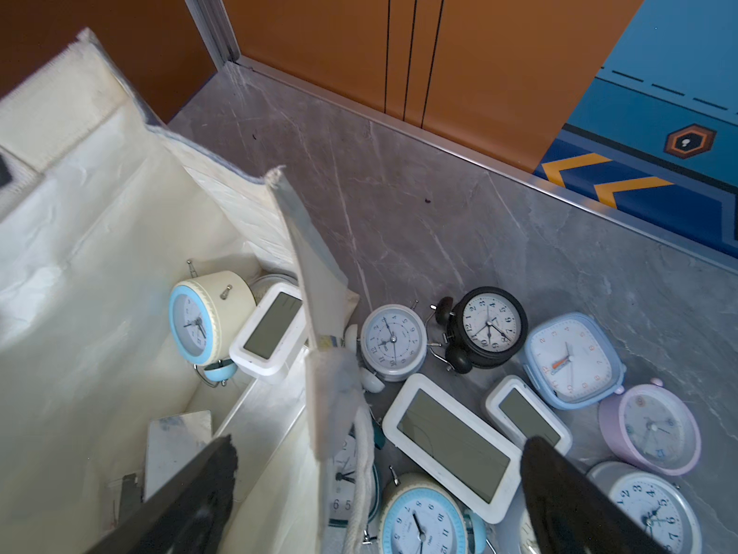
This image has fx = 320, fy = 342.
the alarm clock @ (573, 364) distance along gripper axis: 221 millimetres
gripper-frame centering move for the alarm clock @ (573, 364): right 222 millimetres, then down 160 millimetres
